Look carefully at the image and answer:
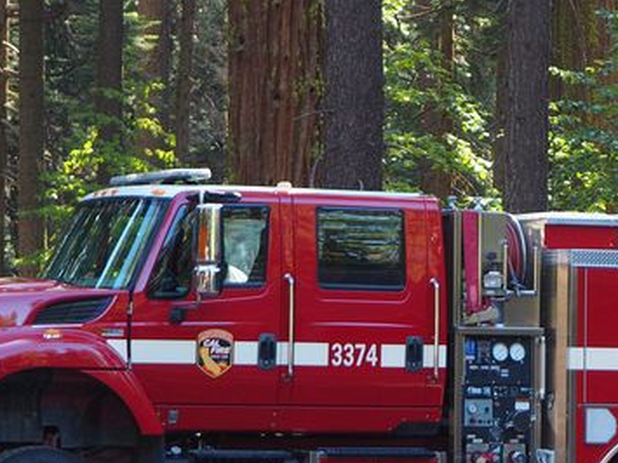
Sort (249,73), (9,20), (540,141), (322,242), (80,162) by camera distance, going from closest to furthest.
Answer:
1. (322,242)
2. (249,73)
3. (540,141)
4. (80,162)
5. (9,20)

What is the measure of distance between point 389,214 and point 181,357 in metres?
1.90

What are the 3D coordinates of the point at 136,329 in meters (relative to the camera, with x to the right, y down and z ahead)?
(-1.19, 0.68, 13.77)

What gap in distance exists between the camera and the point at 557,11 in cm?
2838

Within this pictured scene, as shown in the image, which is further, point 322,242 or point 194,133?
point 194,133

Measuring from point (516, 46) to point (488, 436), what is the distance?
998 centimetres

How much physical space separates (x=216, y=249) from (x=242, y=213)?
48 centimetres

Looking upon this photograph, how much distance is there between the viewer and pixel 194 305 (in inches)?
547

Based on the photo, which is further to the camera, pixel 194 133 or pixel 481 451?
pixel 194 133

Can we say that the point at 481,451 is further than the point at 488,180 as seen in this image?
No

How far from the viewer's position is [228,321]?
1398 centimetres

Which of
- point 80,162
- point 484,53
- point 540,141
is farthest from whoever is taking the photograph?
point 484,53

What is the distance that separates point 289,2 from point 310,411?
18.3 ft

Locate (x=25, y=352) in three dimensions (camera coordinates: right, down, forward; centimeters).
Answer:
(-190, 81, 1331)

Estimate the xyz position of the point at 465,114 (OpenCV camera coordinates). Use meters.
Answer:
(2.23, -1.67, 27.94)

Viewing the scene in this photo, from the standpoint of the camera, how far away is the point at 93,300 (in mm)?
13796

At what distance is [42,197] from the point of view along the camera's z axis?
3485 cm

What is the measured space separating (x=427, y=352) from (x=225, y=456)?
1.67 metres

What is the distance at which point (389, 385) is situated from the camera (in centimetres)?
1435

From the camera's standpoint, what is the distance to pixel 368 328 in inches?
563

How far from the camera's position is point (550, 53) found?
84.1 ft

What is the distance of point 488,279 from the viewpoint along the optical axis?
570 inches

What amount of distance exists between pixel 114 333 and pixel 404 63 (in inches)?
540
